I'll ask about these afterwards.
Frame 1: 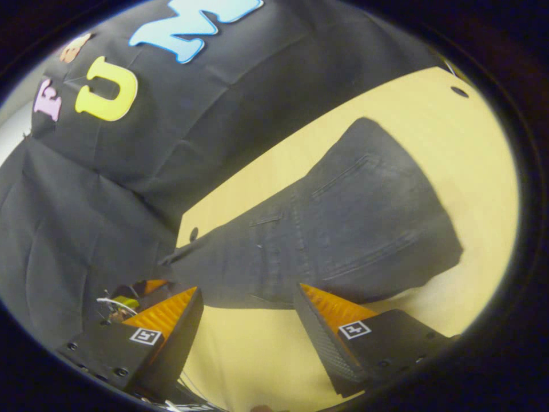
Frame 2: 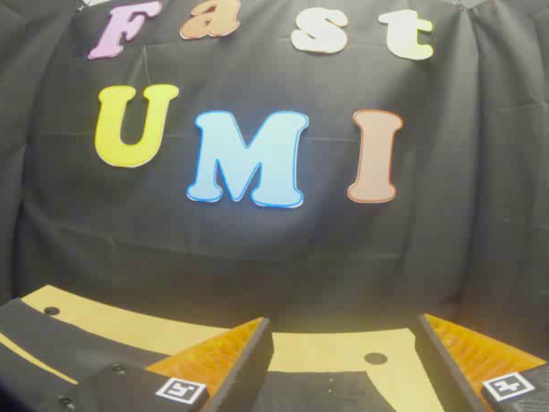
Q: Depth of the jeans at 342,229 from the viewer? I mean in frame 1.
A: 0.182 m.
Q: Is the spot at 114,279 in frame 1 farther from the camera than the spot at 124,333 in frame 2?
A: Yes.
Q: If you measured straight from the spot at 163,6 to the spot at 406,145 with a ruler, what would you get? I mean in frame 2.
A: 1.212 m.
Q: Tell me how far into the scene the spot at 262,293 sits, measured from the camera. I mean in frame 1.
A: 0.239 m.
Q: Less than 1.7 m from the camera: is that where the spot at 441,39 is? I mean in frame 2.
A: Yes.
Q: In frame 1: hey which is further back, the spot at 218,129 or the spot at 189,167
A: The spot at 189,167.
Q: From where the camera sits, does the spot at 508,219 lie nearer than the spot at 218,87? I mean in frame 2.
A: Yes.
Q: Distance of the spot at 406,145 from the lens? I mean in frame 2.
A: 0.844 m.
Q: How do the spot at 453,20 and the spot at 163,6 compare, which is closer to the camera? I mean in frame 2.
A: The spot at 453,20.
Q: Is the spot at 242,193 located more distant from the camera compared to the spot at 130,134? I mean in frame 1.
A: No.
